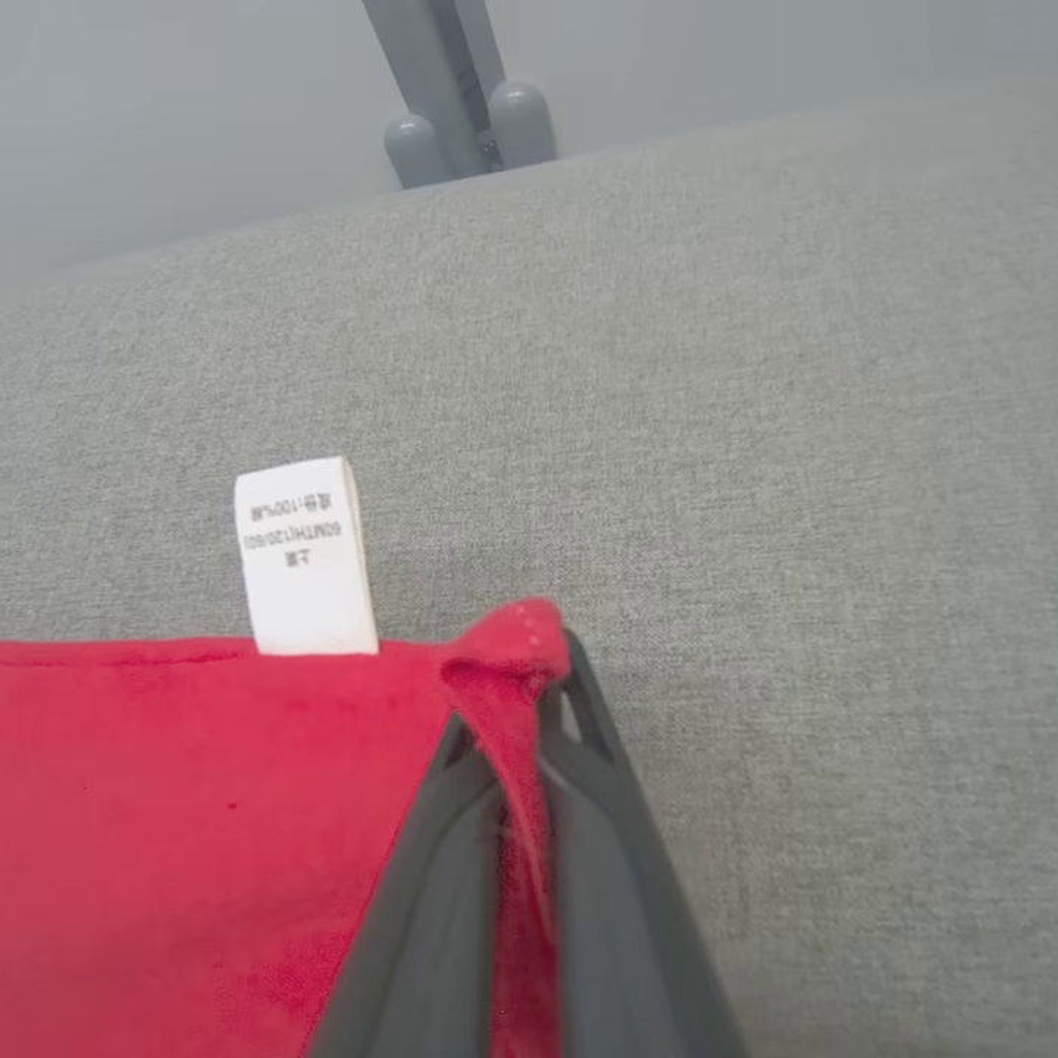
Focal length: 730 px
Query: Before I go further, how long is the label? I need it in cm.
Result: 3.2 centimeters.
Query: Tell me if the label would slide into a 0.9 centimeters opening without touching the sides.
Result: Nope.
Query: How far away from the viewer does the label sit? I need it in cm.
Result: 12.2 centimeters.
